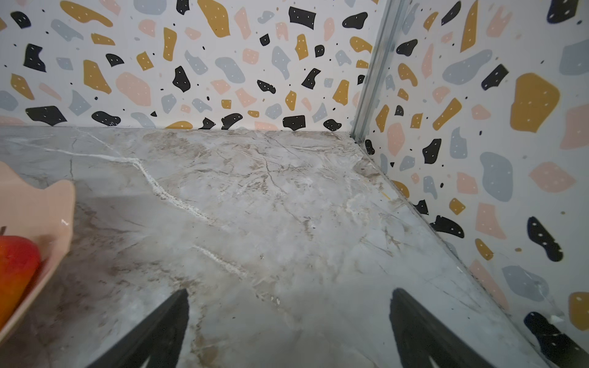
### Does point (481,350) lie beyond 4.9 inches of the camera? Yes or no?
Yes

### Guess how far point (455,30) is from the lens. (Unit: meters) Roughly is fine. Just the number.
0.31

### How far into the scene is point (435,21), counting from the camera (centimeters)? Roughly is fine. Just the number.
34

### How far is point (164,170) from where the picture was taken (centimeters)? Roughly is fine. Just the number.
32

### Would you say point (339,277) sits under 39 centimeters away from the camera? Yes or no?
Yes

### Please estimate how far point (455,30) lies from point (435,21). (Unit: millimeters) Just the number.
45

